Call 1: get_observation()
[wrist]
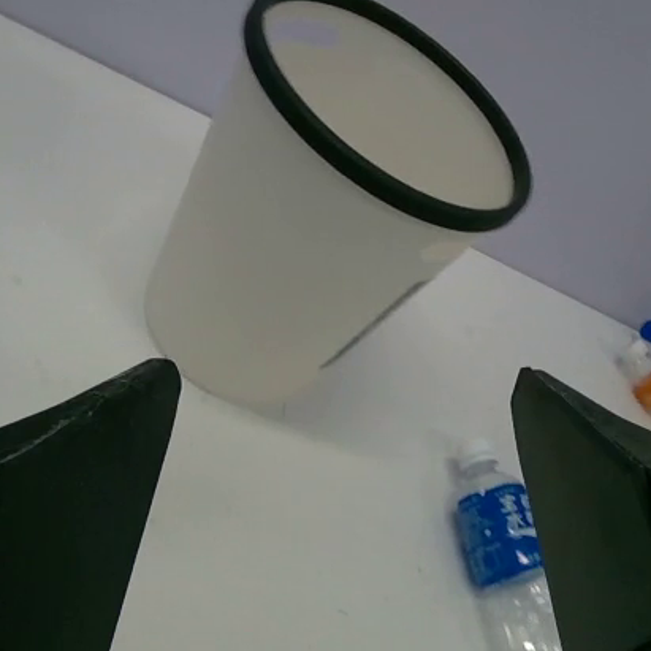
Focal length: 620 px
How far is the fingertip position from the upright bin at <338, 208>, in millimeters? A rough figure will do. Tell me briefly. About 177 millimeters straight-line.
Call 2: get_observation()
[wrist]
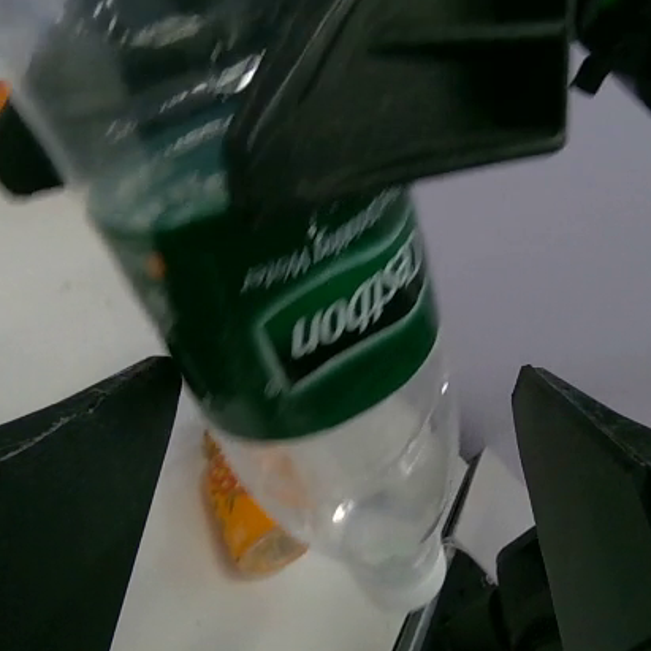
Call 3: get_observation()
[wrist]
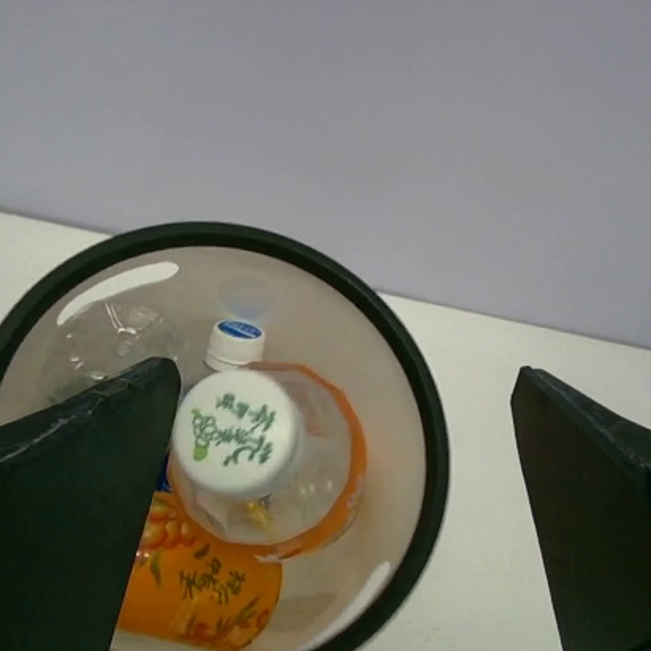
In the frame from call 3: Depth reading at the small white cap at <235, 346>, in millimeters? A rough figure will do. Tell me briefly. About 340 millimeters from the camera.
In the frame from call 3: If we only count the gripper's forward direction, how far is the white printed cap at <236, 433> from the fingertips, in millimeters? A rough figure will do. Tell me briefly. 30 millimeters or so.
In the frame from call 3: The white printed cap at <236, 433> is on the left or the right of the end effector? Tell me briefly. Left, as far as I can tell.
